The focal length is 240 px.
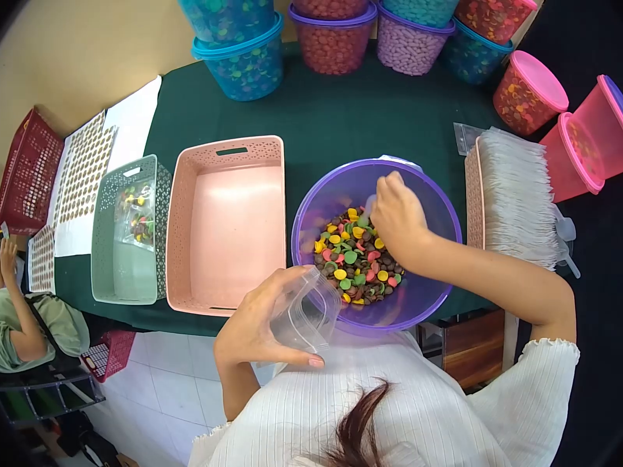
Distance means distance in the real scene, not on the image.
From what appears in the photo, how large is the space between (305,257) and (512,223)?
0.39 meters

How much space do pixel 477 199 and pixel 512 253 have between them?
0.432 ft

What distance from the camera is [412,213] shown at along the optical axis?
233 millimetres

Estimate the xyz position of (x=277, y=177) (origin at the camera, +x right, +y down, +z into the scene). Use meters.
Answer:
(-0.070, -0.113, 0.473)

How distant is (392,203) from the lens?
0.827 feet

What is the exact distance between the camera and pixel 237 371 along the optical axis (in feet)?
0.76

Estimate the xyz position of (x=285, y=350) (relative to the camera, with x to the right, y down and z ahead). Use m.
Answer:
(-0.026, 0.112, 0.209)

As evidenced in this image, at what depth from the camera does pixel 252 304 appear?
219mm

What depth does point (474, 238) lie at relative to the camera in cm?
39.6

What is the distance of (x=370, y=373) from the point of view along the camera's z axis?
222 millimetres

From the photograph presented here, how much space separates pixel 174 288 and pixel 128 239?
21.7cm

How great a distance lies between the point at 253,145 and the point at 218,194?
131 mm

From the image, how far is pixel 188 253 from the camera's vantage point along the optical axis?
450mm

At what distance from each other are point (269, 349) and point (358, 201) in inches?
12.22

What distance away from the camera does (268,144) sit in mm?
433

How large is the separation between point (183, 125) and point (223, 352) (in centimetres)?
56.8

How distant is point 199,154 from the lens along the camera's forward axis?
44.1 centimetres

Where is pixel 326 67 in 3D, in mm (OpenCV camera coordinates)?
(36, -418, 497)
